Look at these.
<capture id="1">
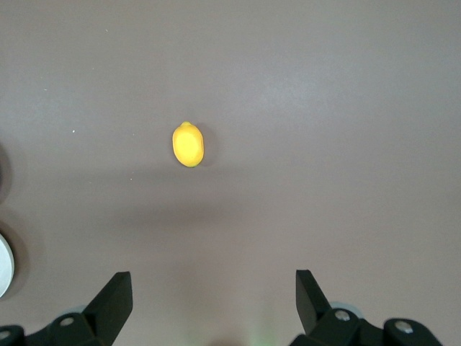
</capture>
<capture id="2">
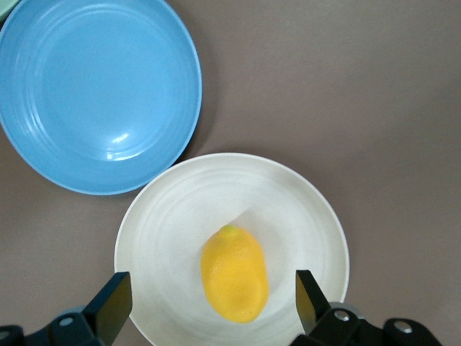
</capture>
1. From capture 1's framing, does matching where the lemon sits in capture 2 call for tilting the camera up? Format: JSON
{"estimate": "yes"}
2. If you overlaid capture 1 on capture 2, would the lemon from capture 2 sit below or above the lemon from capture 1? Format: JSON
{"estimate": "below"}
